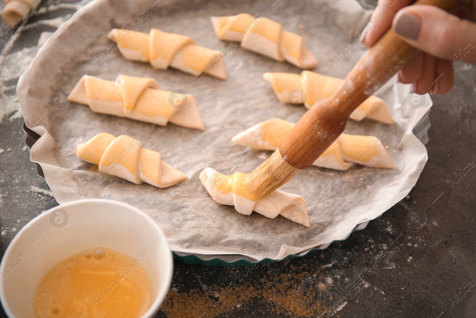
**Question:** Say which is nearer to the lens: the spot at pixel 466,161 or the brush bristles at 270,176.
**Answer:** The brush bristles at 270,176

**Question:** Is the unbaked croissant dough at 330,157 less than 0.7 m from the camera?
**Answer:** Yes

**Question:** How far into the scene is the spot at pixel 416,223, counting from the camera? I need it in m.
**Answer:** 0.321 m

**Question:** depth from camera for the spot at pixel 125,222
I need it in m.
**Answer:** 0.247 m

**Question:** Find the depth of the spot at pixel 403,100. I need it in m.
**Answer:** 0.383 m

